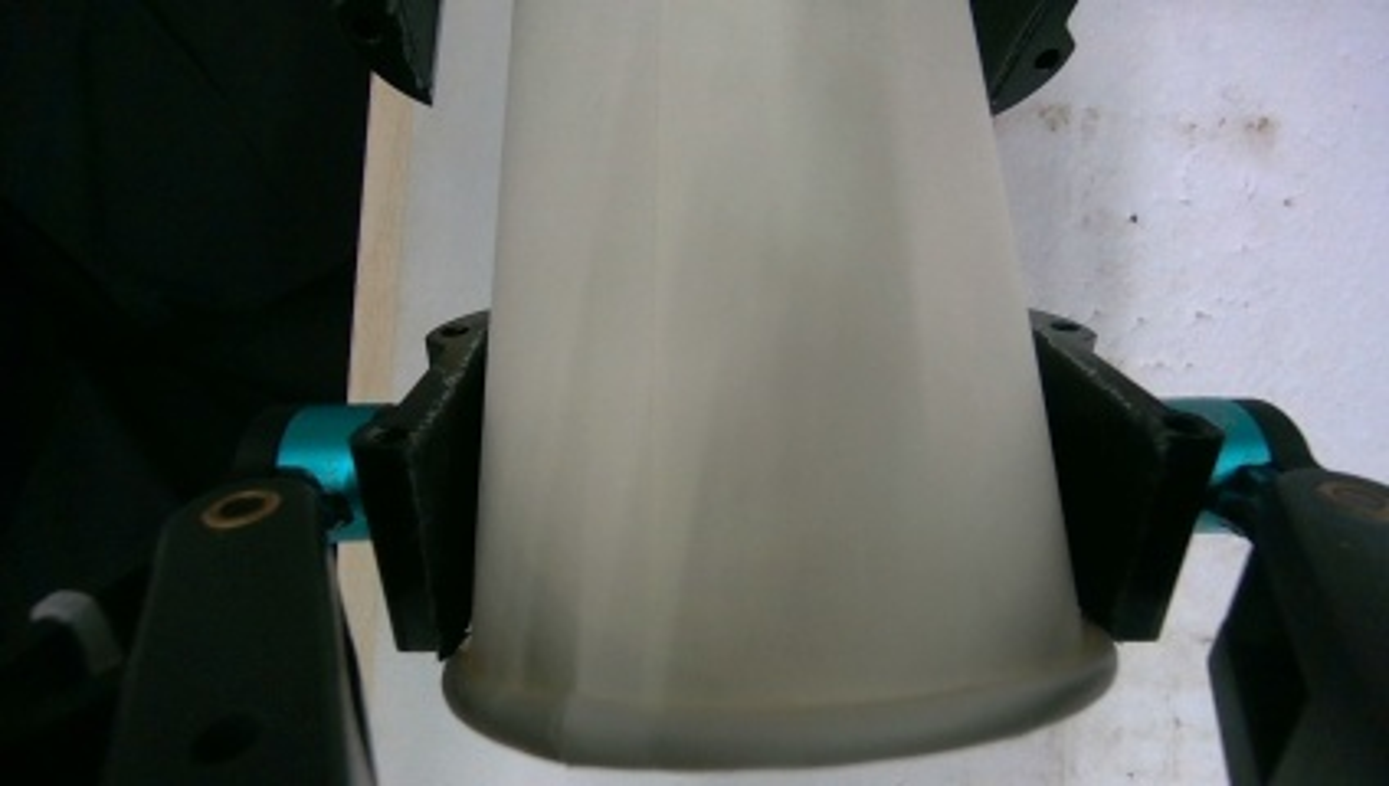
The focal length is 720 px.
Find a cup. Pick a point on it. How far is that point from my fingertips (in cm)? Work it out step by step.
Where the fingertips would meet: pixel (749, 433), depth ≈ 11.2 cm
Cup: pixel (761, 378), depth ≈ 6.7 cm
Forward = object depth − fingertip depth = 6.7 − 11.2 = -4.5 cm
Right of the fingertips ≈ -0.2 cm
Down from the fingertips ≈ -0.8 cm
Total distance = √(forward² + right² + down²) = √((-4.5)² + (-0.2)² + (-0.8)²) = 4.6 cm
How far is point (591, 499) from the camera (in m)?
0.067
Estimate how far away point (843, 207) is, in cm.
7.3
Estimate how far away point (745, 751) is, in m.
0.059
